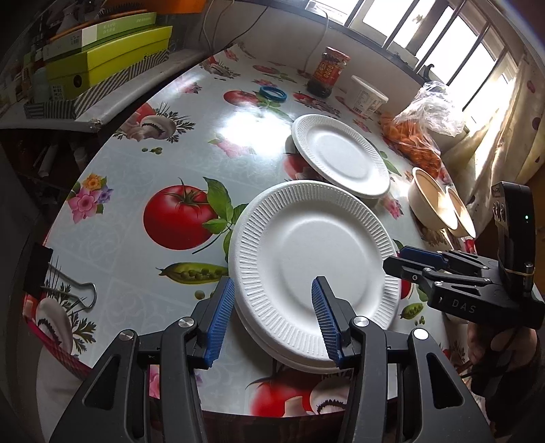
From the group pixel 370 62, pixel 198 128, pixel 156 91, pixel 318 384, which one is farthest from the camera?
pixel 370 62

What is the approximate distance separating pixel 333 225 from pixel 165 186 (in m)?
0.17

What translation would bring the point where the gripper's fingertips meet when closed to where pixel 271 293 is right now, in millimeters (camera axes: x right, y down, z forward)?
(1, 15, 27)

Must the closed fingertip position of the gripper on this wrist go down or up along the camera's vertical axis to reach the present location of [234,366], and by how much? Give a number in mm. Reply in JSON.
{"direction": "down", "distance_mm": 65}

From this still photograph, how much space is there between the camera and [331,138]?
0.32 m

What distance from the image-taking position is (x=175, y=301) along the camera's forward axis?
13.9 cm

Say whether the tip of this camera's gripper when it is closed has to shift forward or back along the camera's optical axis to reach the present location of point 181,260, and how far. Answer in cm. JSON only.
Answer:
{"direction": "forward", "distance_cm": 2.6}

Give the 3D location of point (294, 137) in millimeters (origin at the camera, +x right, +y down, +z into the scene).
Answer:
(31, -124, 264)

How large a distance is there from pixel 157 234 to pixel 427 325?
33.2cm

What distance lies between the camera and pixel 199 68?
0.31 metres

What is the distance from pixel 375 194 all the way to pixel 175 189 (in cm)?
24.7

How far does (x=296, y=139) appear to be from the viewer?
26.1cm

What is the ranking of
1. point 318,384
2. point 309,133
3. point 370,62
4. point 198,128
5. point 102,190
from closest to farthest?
point 318,384 → point 102,190 → point 198,128 → point 309,133 → point 370,62

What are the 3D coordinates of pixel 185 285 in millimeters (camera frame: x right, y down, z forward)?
(-65, 43, 147)

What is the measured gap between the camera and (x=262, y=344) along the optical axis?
134 millimetres

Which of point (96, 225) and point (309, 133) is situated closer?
point (96, 225)

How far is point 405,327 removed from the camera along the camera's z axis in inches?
7.41

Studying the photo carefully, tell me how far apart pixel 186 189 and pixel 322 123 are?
255mm

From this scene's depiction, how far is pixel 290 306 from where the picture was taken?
159mm

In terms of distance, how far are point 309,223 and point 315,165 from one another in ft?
0.29

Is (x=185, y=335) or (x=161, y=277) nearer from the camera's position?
(x=185, y=335)

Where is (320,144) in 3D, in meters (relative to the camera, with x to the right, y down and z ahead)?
(0.074, -0.128, 0.293)

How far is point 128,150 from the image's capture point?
0.19 metres

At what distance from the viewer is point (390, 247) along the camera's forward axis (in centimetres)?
20.2

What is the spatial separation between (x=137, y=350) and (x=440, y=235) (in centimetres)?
47.3

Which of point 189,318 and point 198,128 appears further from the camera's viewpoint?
point 198,128

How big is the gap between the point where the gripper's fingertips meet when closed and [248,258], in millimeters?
35
